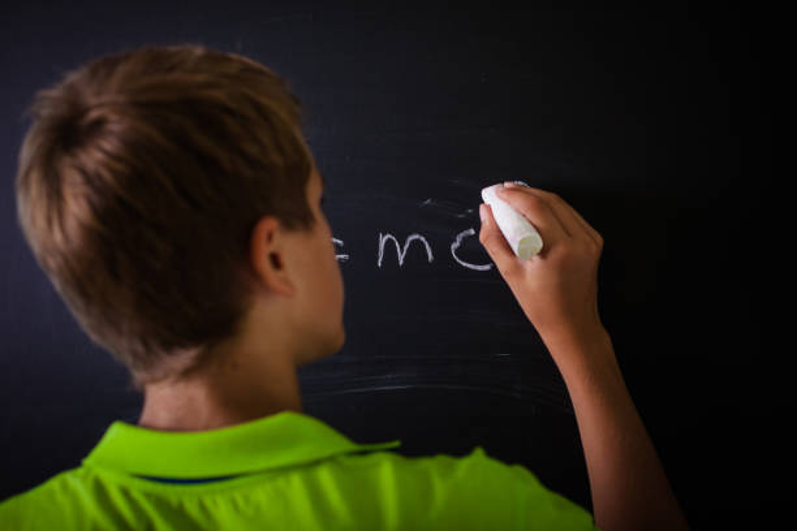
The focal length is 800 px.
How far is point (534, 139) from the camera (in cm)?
62.0
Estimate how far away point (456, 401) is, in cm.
64.2
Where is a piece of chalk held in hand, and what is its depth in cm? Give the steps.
Position in the image: (513, 224)
Edge pixels: (487, 186), (533, 255)
Span in the image = √((533 − 487)² + (255 − 186)²) = 83 px
Real span ≈ 5.8 cm
Distance from the camera = focal length × real span / span in the image = 800 × 5.8 / 83 = 55.9 cm
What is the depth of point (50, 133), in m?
0.418
